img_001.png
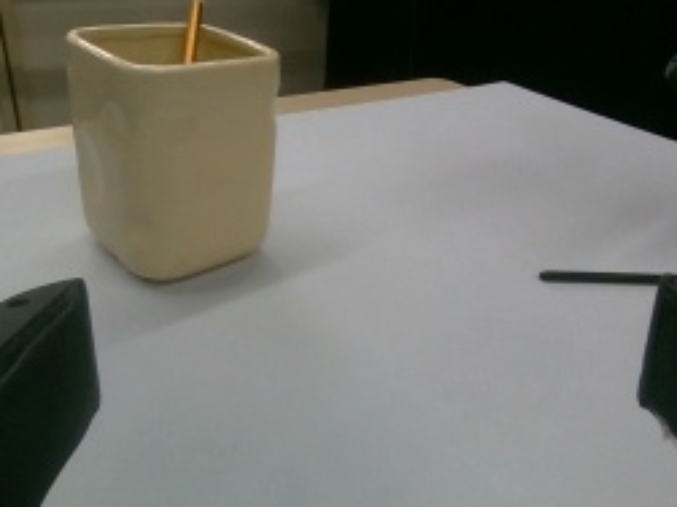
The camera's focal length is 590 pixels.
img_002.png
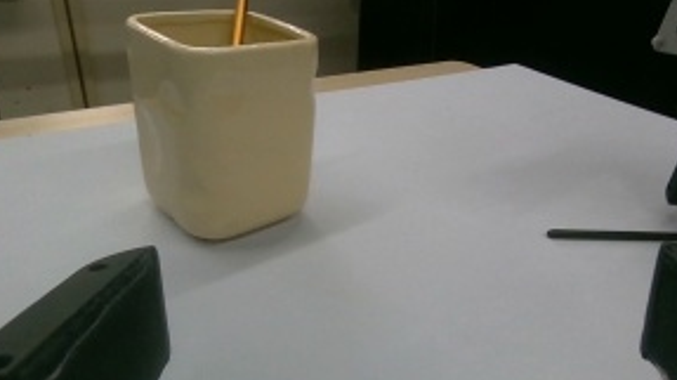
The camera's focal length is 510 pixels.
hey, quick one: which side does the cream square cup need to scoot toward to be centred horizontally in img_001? right
